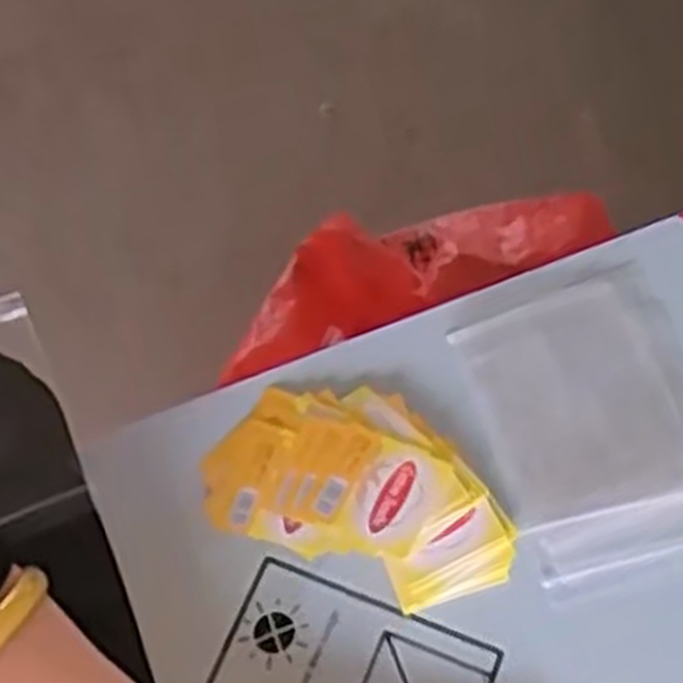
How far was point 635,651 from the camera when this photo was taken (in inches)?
14.30

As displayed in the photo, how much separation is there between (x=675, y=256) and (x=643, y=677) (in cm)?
16.7

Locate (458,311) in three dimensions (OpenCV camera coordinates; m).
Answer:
(0.046, -0.011, 0.429)

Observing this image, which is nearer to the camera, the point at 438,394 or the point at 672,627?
the point at 672,627

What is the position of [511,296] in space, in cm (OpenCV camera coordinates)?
(6.7, -1.8, 43.2)

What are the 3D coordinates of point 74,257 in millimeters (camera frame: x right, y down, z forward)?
(-270, -84, 1133)

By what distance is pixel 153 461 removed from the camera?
1.327ft

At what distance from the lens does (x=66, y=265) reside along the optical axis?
3.655ft

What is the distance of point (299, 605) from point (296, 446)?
57 mm

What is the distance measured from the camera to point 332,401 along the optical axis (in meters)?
0.41

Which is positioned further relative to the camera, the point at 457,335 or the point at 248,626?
the point at 457,335

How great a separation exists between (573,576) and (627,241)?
14.2 cm

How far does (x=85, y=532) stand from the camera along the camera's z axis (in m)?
0.40

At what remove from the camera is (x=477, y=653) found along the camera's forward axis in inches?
14.42

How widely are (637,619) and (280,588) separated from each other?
0.12 m

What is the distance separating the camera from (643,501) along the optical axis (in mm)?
378

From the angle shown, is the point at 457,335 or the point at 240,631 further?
the point at 457,335

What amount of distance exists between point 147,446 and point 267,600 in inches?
2.87

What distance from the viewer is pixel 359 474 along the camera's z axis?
0.38m

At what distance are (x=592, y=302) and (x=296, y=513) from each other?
0.469ft

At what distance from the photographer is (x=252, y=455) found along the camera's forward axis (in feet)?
1.31
